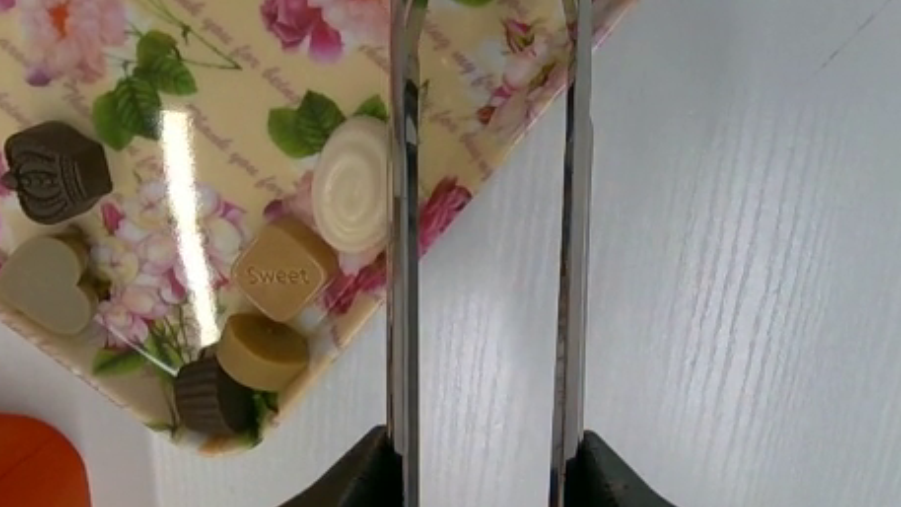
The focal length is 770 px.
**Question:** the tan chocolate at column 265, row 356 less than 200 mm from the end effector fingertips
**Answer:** Yes.

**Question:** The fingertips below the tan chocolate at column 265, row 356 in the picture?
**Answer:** Yes.

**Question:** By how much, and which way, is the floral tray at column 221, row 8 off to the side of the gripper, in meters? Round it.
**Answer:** Left by 0.07 m.

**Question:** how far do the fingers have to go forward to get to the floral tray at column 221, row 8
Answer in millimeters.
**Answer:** 120 mm.

